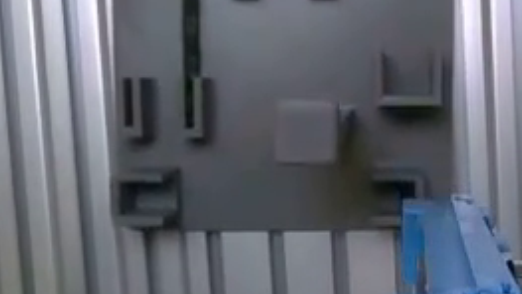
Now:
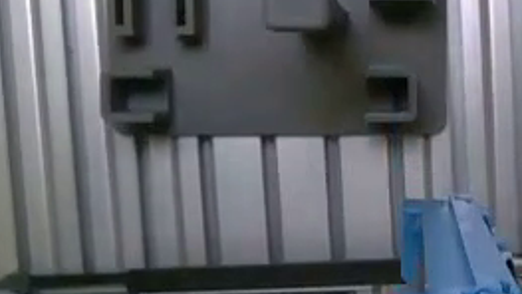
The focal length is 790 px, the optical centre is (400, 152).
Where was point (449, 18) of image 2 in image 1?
[455, 116]
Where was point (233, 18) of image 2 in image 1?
[241, 118]
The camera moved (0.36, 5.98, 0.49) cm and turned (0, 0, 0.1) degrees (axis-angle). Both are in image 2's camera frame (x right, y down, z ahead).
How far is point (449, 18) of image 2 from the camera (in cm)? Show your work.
Same point in image 1: (455, 116)
Lens distortion: small
Corrected for the turn = (455, 116) rotated by (0, 0, -0.1) degrees = (455, 116)
Shift in y = 116 − 18 = 98 px
Pixels from centre = 116 − 152 = -36 px
Depth = (focal length × move down − pixels from centre × move ahead) / shift = (790 × 5.98 − (-36) × 0.49) / 98 = (4724.2 − (-17.64)) / 98 = 4741.84 / 98 = 48.4 cm
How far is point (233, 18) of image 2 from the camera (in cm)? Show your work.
Same point in image 1: (241, 118)
Lens distortion: small
Corrected for the turn = (241, 118) rotated by (0, 0, -0.1) degrees = (241, 118)
Shift in y = 118 − 18 = 100 px
Pixels from centre = 118 − 152 = -34 px
Depth = (focal length × move down − pixels from centre × move ahead) / shift = (790 × 5.98 − (-34) × 0.49) / 100 = (4724.2 − (-16.66)) / 100 = 4740.86 / 100 = 47.4 cm
